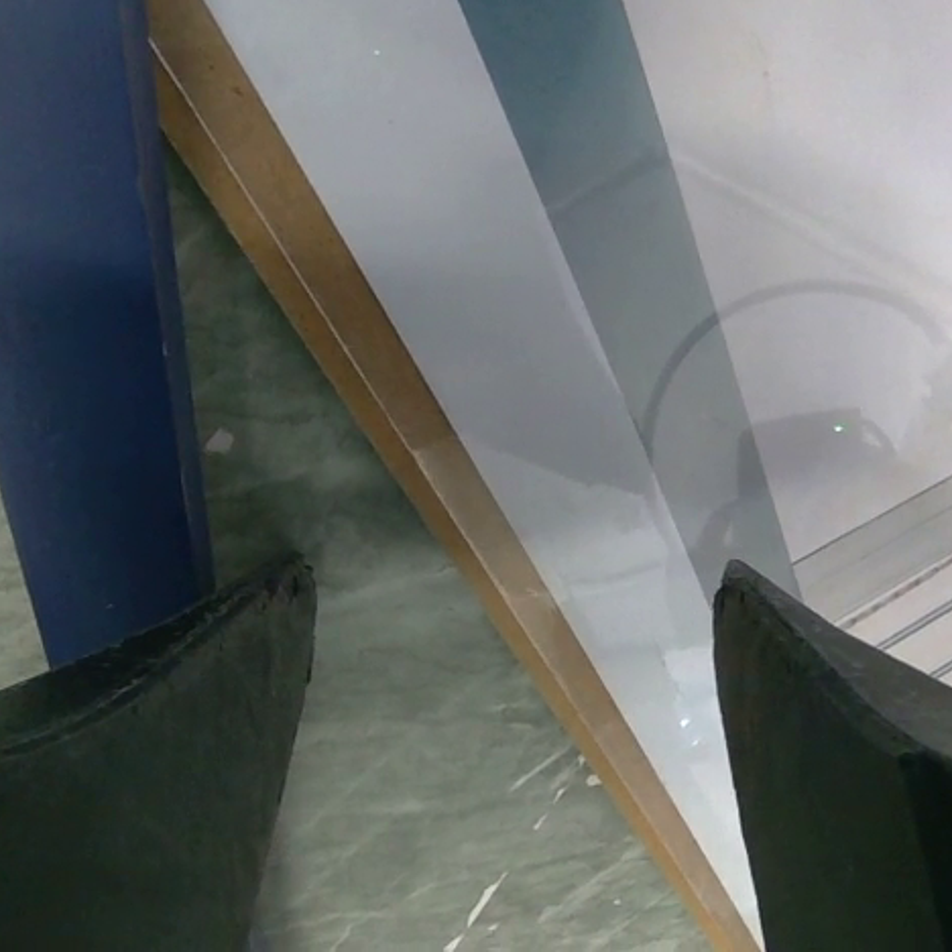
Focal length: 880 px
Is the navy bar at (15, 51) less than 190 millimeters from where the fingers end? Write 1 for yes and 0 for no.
1
